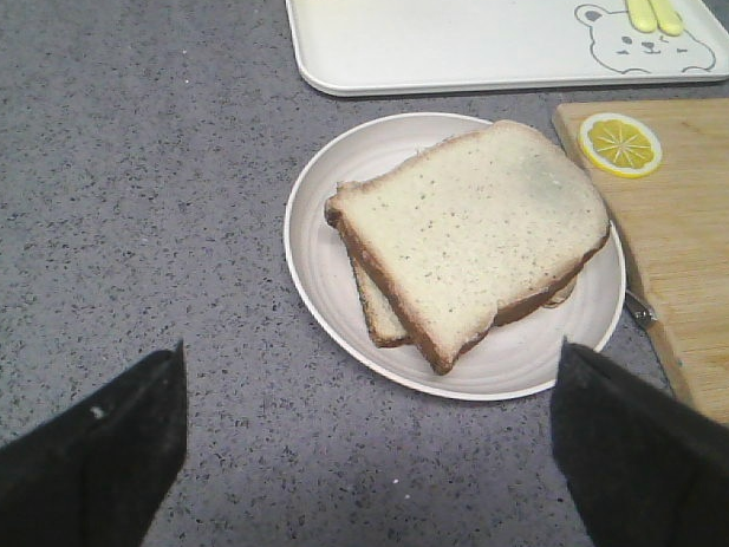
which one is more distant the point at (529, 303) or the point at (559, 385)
point at (529, 303)
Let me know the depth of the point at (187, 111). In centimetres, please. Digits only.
39.5
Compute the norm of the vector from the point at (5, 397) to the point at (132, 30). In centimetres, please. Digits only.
28.3
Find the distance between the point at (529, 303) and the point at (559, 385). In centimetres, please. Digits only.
20.8
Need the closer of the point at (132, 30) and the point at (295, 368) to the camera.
point at (295, 368)
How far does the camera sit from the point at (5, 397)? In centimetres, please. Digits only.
28.5
